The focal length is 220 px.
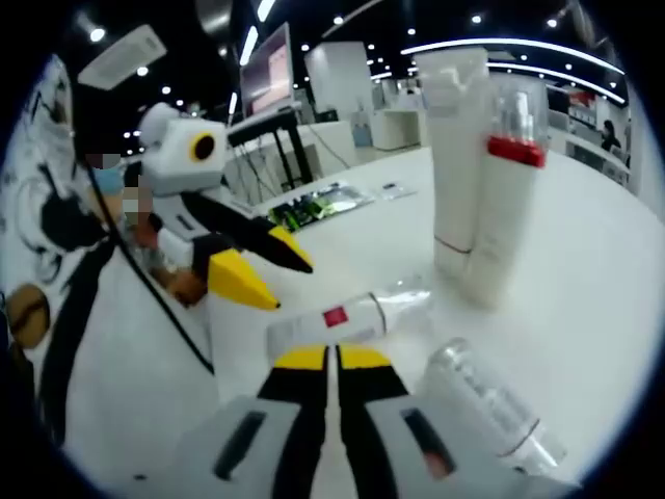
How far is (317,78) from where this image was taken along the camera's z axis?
348.6 cm

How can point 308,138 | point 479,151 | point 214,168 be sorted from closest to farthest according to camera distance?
point 479,151 → point 214,168 → point 308,138

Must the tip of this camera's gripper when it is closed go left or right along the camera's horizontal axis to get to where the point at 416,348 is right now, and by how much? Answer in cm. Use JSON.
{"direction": "right", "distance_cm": 4.8}

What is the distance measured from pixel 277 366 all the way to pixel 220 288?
0.222 ft

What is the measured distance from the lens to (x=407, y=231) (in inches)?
9.82

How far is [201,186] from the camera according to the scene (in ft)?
0.544

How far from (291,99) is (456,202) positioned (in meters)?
0.460

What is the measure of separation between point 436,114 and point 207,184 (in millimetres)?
200

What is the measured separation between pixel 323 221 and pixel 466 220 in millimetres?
206

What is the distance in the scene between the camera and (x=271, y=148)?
1.579 meters

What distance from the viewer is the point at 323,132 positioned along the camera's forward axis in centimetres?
174.7

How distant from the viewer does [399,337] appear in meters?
0.147

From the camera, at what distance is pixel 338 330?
0.443ft

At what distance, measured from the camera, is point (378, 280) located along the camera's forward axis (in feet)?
0.654

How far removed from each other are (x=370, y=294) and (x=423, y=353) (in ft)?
0.195

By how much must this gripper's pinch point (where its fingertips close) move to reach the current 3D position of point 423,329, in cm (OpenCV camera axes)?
(5.7, 0.7, 1.9)

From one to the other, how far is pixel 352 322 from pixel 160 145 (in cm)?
20.3

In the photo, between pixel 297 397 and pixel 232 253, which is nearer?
pixel 297 397

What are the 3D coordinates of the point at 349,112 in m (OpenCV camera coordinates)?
(0.321, -2.656, 3.697)

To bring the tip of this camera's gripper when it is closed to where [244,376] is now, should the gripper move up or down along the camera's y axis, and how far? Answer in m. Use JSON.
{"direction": "down", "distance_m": 0.049}

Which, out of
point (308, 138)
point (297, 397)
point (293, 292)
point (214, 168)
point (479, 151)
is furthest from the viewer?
point (308, 138)

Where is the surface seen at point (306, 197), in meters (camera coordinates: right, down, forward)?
(-0.051, -0.094, 0.396)

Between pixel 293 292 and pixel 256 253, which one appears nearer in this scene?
pixel 256 253

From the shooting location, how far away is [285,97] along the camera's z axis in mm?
429

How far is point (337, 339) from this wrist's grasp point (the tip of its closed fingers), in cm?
1.2

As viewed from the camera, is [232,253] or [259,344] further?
[259,344]

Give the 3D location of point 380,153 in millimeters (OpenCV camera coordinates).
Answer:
(765, -1515, 3219)
